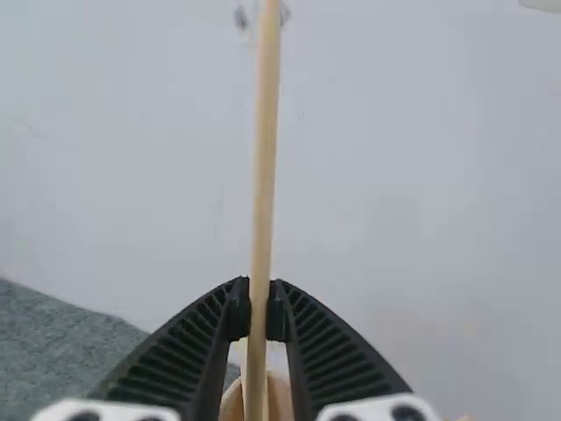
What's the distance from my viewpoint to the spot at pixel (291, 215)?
29.6 cm.
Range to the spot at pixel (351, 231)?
28.8 cm.
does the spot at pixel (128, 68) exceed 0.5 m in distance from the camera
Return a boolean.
False
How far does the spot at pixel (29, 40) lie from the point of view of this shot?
29.6 cm.
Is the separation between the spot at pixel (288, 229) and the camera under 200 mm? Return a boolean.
False
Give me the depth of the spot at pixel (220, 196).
30.5 cm.
